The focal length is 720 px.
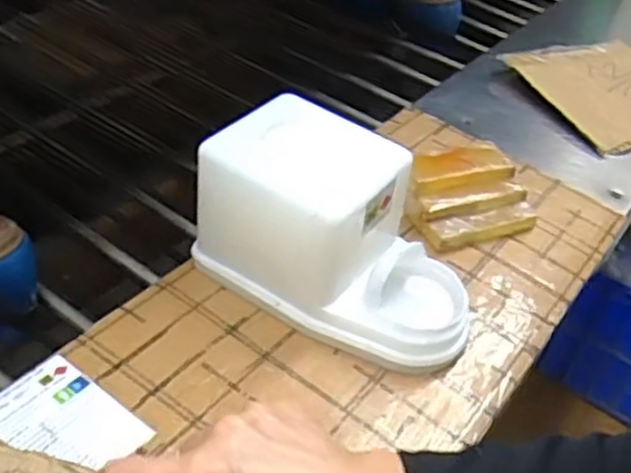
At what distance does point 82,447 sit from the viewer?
404 mm

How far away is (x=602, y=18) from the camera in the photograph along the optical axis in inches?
42.44

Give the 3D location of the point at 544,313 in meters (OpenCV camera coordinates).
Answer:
(0.170, 0.057, 0.527)

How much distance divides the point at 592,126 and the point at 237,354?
1.569 feet

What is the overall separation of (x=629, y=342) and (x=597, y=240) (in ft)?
2.758

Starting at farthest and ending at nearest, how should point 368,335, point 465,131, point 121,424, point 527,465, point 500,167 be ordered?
point 465,131
point 500,167
point 368,335
point 121,424
point 527,465

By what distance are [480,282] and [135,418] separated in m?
0.265

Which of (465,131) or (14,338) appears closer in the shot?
(14,338)

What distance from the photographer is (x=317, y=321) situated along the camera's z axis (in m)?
0.473

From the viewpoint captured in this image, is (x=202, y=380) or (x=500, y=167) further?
(x=500, y=167)

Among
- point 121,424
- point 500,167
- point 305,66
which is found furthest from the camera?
point 305,66

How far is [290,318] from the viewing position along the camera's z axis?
1.575 feet

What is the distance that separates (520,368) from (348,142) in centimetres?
19.3

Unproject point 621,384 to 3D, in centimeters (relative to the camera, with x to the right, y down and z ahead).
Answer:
(61.0, 29.5, 140.9)

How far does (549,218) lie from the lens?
0.607m

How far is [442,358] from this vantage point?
0.459 meters

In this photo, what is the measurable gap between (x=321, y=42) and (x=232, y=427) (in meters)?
0.664

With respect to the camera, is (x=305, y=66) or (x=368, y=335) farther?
(x=305, y=66)

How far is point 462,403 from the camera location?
45.5 cm

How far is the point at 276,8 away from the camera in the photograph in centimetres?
96.0

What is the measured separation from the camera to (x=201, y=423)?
0.423 meters

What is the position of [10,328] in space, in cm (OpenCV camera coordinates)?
(-21.5, 6.5, 52.5)

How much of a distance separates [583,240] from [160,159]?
654 millimetres
